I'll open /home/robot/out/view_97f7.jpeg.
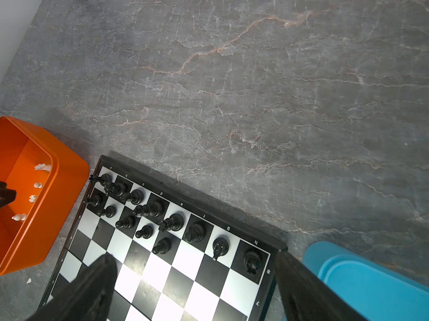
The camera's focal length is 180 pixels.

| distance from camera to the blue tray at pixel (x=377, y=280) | 19 centimeters |
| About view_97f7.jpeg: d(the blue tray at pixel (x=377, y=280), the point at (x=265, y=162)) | 14 centimeters |
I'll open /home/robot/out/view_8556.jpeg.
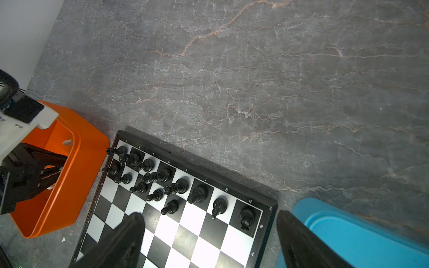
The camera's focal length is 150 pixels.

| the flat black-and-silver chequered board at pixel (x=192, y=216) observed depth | 21 centimeters |
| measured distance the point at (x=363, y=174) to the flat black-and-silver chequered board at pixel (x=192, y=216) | 21 centimeters |
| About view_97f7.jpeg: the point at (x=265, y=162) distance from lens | 23 centimeters |
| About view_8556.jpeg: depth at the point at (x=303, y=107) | 20 centimeters |
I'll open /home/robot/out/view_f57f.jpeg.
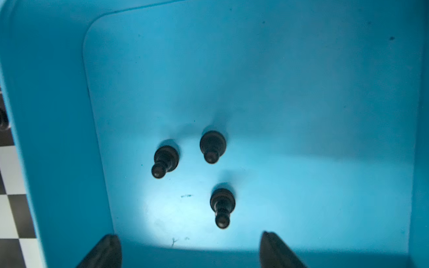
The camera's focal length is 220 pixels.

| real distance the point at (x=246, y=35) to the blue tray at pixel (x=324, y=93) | 5 centimeters |
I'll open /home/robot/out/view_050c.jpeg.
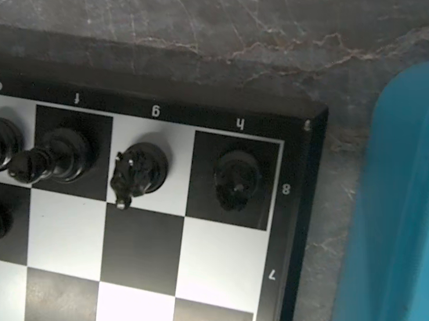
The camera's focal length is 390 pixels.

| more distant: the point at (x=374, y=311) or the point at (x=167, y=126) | the point at (x=167, y=126) |
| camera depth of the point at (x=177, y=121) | 14 centimeters |
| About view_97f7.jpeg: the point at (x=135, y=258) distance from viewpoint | 22 centimeters |
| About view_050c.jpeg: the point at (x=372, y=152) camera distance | 14 centimeters |
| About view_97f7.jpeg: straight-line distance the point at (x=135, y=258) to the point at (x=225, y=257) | 12 centimeters |
